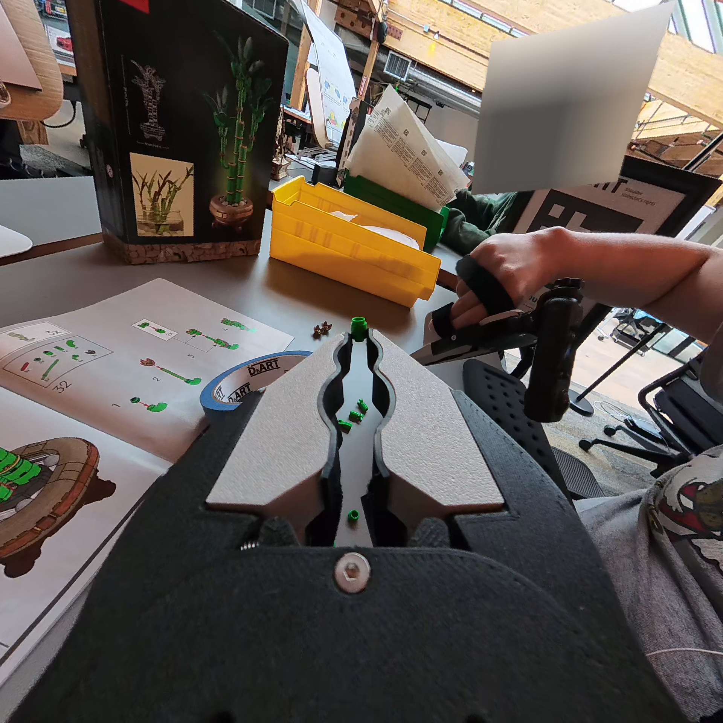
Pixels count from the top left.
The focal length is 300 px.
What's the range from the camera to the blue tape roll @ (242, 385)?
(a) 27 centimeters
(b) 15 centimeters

a

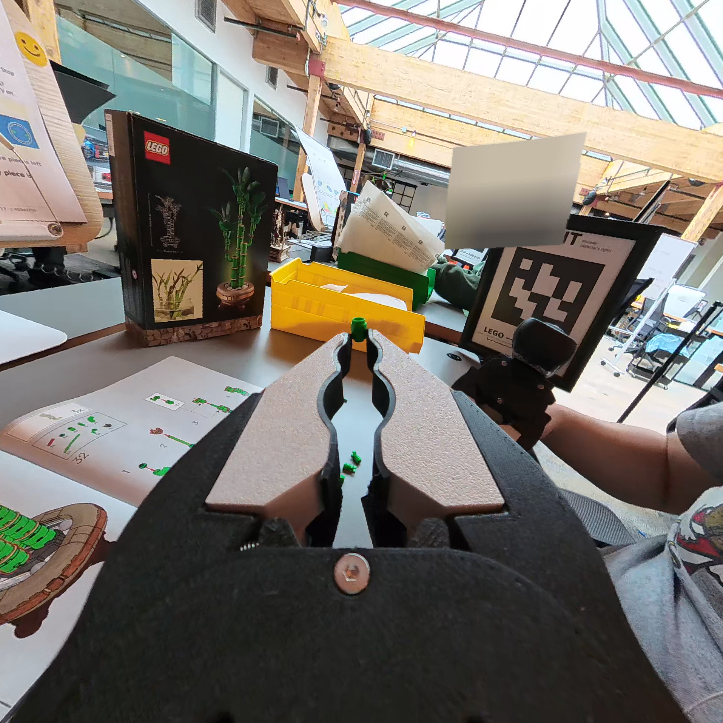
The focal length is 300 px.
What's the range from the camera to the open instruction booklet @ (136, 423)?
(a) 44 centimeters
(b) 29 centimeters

b

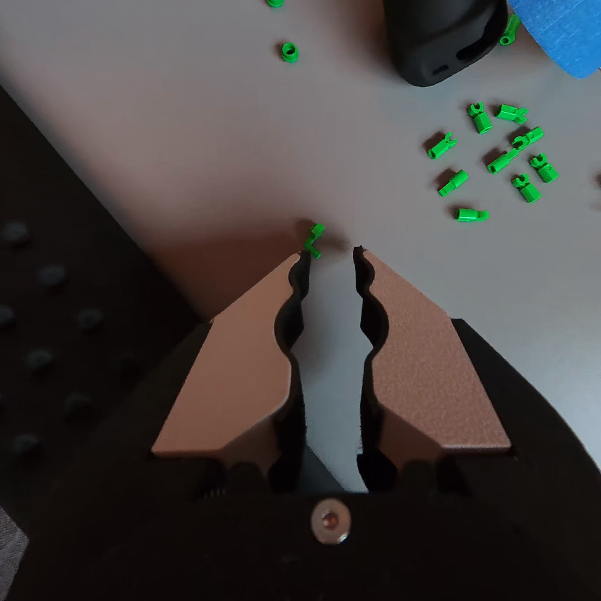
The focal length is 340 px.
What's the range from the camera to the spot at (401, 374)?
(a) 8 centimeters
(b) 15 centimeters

a

